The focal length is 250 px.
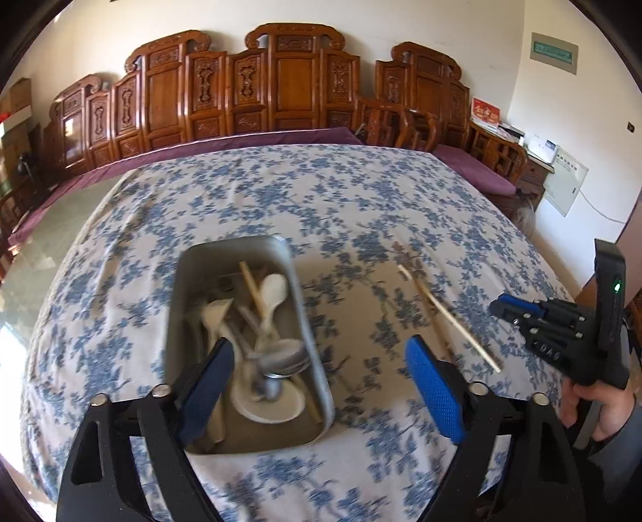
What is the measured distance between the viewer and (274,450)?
0.535 ft

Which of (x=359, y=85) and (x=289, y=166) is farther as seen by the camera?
(x=359, y=85)

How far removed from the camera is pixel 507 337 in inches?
9.85

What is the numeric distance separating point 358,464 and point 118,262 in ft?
1.335

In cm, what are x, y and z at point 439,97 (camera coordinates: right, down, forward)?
(74.3, -109.6, 112.0)

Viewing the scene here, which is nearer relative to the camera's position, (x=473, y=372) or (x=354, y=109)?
(x=473, y=372)

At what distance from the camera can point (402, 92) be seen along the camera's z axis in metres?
1.095

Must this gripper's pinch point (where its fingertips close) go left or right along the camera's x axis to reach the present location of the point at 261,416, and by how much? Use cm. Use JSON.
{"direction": "left", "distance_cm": 4.3}

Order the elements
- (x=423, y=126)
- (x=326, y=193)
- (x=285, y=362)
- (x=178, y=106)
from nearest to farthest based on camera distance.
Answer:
(x=285, y=362), (x=326, y=193), (x=423, y=126), (x=178, y=106)

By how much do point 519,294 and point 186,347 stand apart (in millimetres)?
465

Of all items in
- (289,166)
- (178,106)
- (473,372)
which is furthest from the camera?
(178,106)

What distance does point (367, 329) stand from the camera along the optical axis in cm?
25.4

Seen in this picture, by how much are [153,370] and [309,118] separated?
1.299 metres

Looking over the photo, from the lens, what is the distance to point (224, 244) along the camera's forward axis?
0.258m

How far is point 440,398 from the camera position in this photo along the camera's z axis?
76mm

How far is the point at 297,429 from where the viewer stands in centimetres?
17.9

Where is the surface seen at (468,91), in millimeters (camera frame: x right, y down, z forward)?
(992, -1221, 1090)

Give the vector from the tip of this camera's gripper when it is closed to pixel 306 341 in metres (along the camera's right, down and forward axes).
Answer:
(-0.011, 0.023, 0.071)

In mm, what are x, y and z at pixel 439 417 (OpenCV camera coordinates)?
(44, 54, 73)

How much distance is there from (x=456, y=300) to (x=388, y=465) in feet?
0.718

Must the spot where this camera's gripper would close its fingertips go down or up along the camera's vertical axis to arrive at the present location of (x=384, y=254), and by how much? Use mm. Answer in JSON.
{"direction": "up", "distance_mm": 61}

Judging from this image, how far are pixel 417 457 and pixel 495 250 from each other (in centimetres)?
38.3

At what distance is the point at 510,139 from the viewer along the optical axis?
1079mm

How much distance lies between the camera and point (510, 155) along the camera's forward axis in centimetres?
97.8

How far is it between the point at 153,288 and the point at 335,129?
1203 millimetres

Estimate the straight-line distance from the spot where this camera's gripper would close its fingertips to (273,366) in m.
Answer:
0.079
